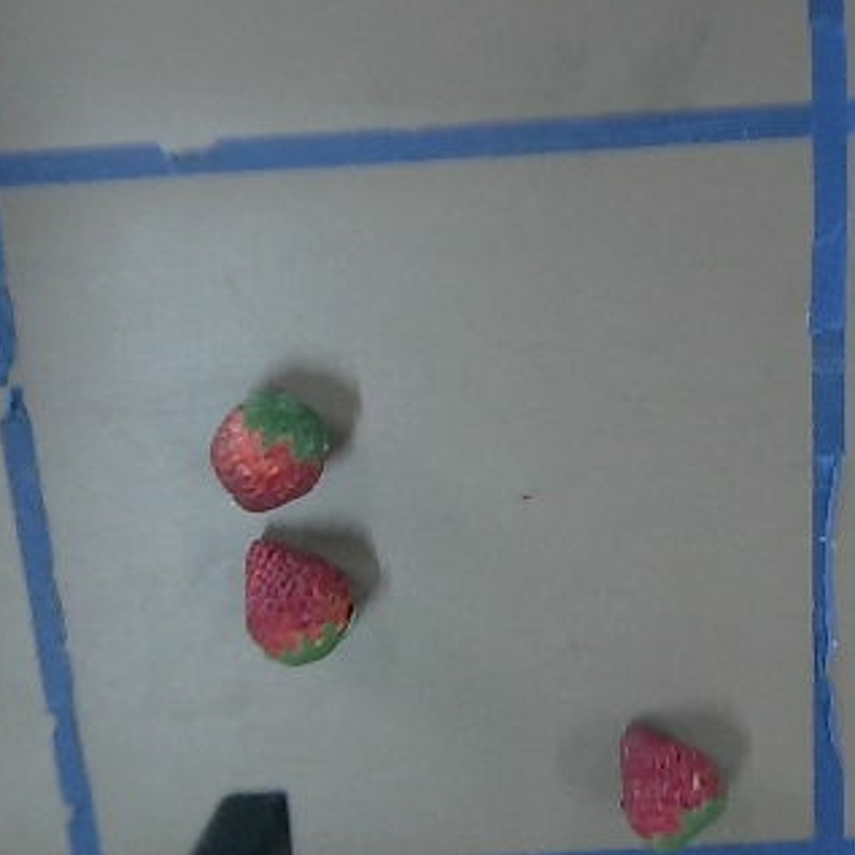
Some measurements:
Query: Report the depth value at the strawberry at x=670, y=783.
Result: approx. 14.9 inches
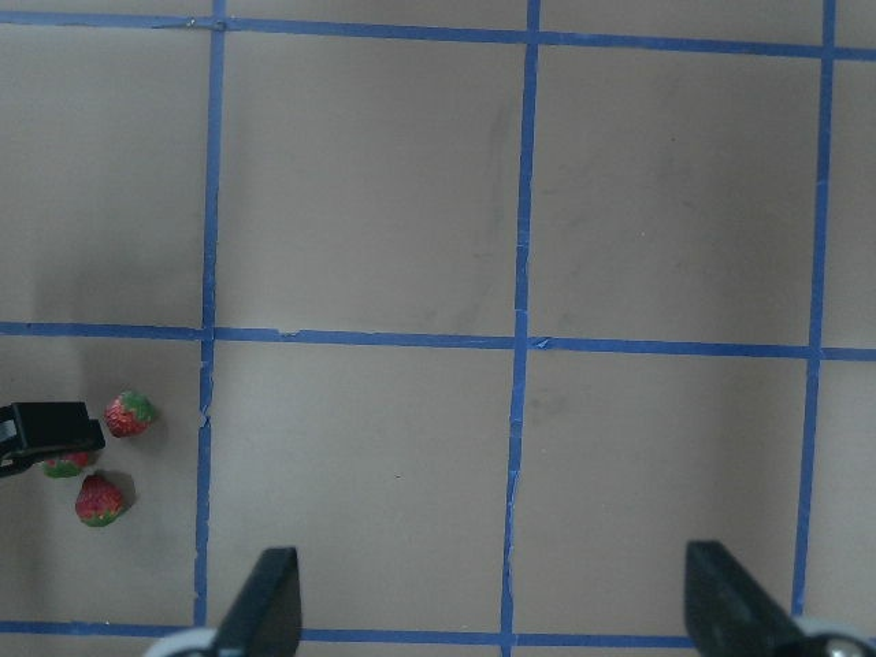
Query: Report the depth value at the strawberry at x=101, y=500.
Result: approx. 18.7 inches
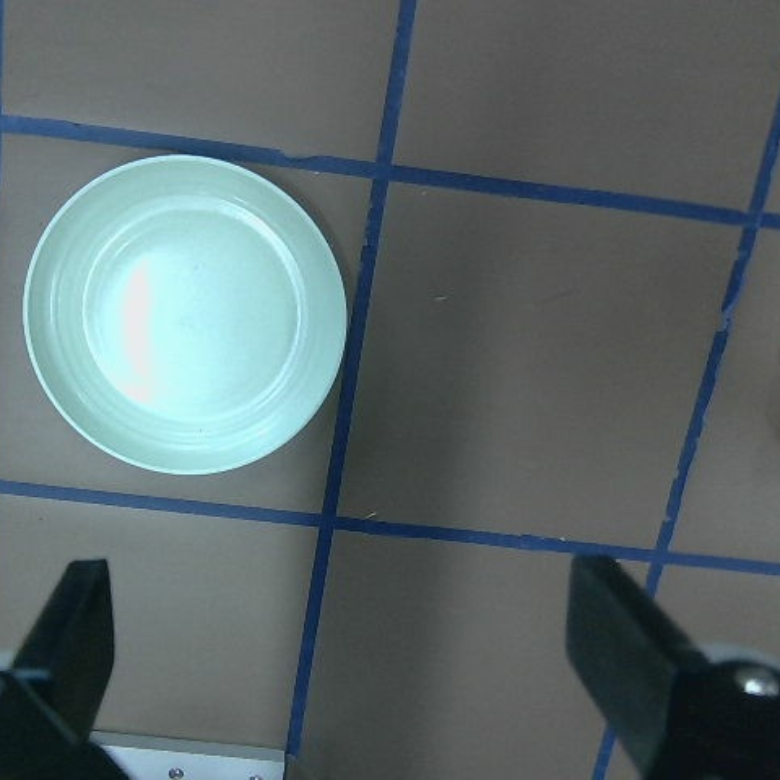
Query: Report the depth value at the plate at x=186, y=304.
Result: approx. 18.8 inches
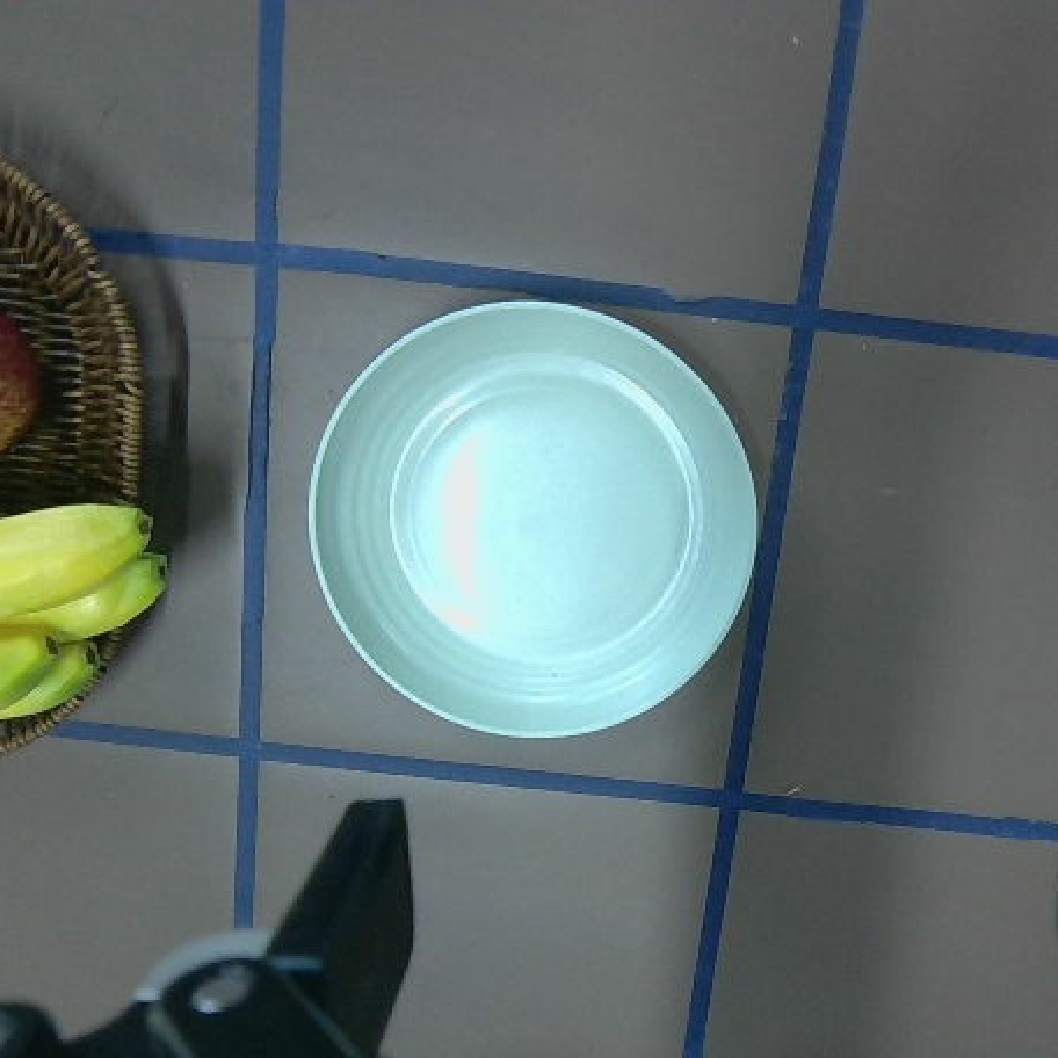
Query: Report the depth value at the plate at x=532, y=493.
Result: approx. 19.3 inches
